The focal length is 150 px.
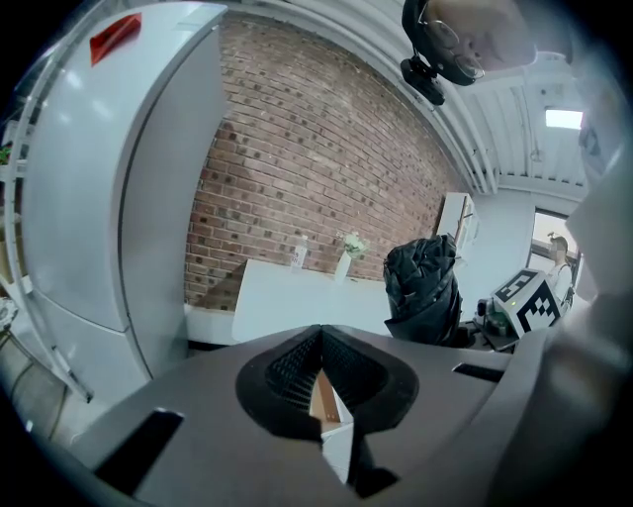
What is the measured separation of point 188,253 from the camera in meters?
0.67

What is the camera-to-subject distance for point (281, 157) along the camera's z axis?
733 mm

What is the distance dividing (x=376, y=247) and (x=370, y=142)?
0.80m

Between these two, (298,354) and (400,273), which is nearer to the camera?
(298,354)

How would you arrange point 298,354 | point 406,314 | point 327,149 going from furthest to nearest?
point 327,149 → point 406,314 → point 298,354

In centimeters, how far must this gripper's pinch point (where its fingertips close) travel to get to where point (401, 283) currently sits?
8.6

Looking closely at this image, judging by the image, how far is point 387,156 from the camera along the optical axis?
0.98 meters

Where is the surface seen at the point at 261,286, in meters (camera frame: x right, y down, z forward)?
(-0.224, 0.141, 0.572)

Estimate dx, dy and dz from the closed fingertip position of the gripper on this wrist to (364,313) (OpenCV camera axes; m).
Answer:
(0.206, 0.227, 0.521)

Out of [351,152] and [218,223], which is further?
[351,152]

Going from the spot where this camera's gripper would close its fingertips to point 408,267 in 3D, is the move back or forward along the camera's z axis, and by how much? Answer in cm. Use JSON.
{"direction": "forward", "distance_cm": 2.6}

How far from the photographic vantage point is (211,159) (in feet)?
1.96

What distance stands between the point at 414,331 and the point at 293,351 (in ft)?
0.43

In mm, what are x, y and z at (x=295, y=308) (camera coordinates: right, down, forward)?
(-78, 203, 510)

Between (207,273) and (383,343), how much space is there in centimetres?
95.0

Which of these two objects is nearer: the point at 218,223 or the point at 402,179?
the point at 218,223

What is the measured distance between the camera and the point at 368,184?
3.228ft

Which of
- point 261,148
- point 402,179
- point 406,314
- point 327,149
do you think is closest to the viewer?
point 406,314

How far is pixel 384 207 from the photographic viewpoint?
1.09m

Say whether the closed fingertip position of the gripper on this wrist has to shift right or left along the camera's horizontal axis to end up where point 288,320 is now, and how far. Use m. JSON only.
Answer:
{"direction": "left", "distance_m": 0.097}

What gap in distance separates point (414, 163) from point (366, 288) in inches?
47.47

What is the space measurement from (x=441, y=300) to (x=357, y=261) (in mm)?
1030

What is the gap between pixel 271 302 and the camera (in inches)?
19.46

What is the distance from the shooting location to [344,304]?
0.67 m

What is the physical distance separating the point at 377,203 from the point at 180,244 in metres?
1.24

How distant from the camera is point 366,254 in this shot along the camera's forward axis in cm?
114.4

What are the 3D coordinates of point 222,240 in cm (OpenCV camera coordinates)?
(-51.7, -6.3, 73.2)
